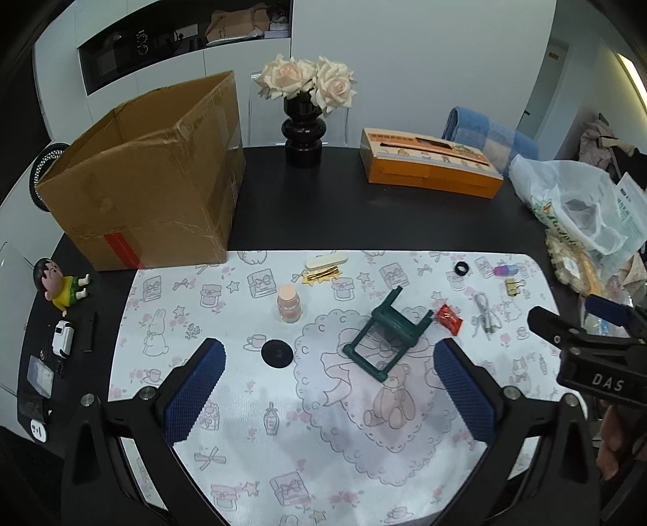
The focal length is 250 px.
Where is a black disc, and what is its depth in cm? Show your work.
Pixel: (277, 353)
Opposite edges: (265, 342), (288, 365)
Size in pixels = sqrt((288 - 265)^2 + (365 - 342)^2) = 33 px
True size ≈ 3.6 cm
Depth = focal length * true size / size in pixels = 250 * 3.6 / 33 = 27.3 cm
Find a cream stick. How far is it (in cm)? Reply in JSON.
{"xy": [327, 261], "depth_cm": 34.1}
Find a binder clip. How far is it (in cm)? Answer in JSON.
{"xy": [512, 288], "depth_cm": 35.0}
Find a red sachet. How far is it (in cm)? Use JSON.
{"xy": [449, 319], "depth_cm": 30.2}
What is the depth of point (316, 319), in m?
0.29
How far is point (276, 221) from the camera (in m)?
0.37
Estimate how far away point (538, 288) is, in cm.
36.0
